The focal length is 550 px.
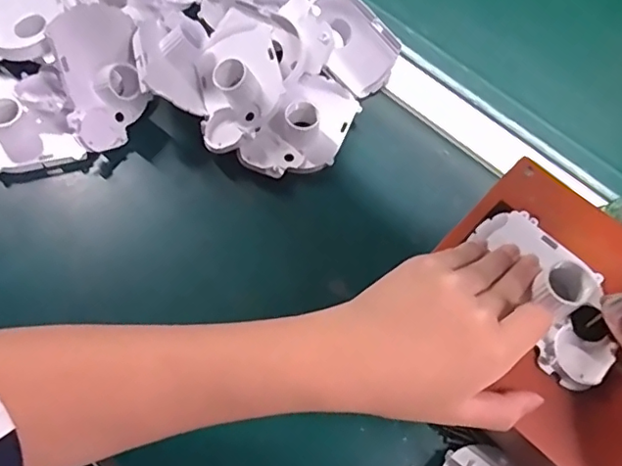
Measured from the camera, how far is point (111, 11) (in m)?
0.41

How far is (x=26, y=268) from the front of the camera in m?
0.40

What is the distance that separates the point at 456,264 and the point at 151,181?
0.803 ft

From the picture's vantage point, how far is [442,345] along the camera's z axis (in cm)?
26.1

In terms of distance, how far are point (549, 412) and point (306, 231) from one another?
0.21 meters

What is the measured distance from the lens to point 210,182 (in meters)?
0.42

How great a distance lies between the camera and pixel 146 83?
391mm

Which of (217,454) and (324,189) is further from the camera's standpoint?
(324,189)

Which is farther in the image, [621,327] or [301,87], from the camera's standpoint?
[301,87]

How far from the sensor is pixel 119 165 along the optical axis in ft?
1.39

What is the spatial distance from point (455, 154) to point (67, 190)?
301 millimetres

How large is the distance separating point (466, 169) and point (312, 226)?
5.09 inches

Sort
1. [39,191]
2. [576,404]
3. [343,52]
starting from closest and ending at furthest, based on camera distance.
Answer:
[576,404] < [39,191] < [343,52]

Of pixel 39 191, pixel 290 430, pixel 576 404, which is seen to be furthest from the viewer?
pixel 39 191

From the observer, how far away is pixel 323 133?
0.43 meters

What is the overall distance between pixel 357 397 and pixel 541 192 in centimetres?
18.5

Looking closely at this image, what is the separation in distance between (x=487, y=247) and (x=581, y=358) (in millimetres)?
80

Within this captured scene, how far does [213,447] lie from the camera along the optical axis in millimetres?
327

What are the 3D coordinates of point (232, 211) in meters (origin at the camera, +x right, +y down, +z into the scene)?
(-0.060, -0.016, 0.421)

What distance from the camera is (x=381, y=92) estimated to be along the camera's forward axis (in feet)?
1.53

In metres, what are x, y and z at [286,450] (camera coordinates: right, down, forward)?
(-0.015, 0.135, 0.340)

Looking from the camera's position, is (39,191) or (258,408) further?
(39,191)

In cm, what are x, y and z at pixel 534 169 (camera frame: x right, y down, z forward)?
(14.6, -4.1, 35.9)
